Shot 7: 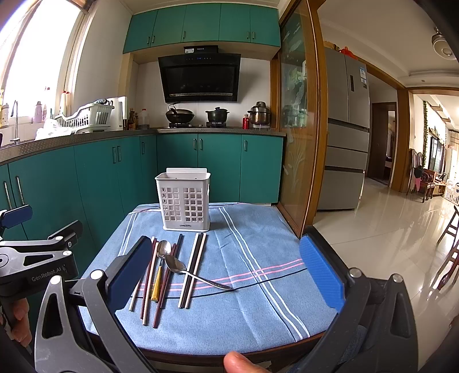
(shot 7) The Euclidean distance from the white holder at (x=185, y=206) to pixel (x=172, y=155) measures 1.34 m.
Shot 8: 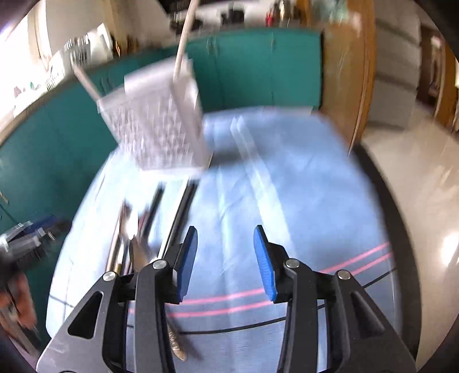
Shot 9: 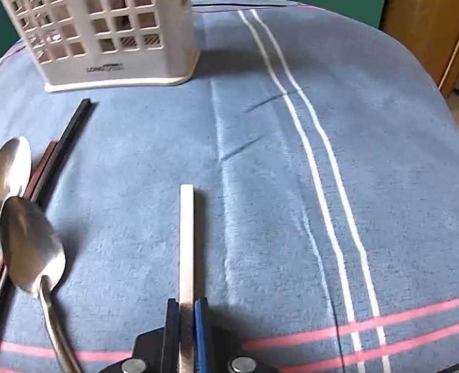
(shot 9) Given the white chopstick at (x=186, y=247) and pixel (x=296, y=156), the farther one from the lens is pixel (x=296, y=156).
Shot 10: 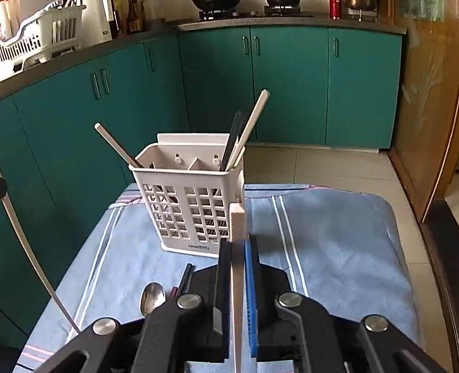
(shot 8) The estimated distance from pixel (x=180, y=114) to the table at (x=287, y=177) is 0.17 m.
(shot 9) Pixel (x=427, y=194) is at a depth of 0.17 m.
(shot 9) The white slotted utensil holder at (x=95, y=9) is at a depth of 0.17 m.
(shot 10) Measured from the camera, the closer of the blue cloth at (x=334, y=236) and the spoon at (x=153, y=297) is the spoon.
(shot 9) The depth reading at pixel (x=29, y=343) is 0.11 m.
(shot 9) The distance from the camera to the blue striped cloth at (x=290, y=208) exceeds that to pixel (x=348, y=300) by 0.03 m.
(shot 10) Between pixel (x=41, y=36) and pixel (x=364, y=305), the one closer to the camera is pixel (x=364, y=305).
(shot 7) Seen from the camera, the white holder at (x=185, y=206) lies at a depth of 0.47 m.
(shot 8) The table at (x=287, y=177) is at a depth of 0.25 m.
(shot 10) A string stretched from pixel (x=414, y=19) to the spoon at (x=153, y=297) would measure 1.59 m.
